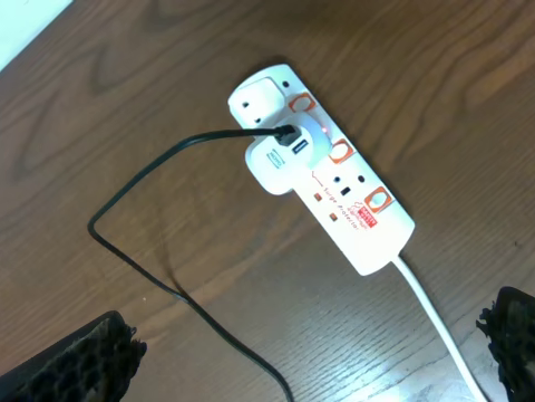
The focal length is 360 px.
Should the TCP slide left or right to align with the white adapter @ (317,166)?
right
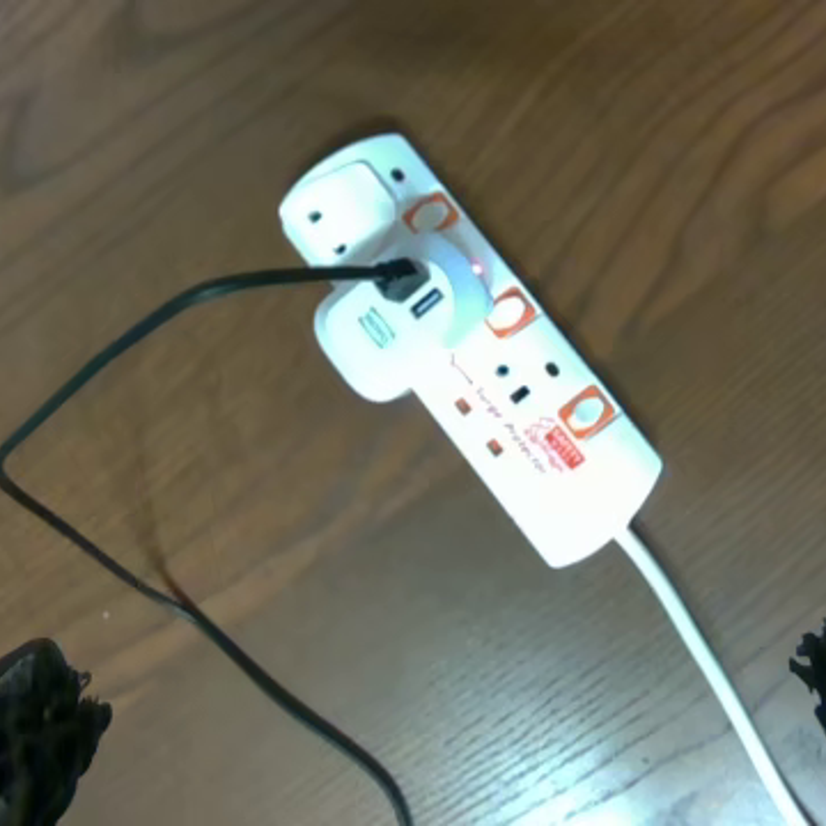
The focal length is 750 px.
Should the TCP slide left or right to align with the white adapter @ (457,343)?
right
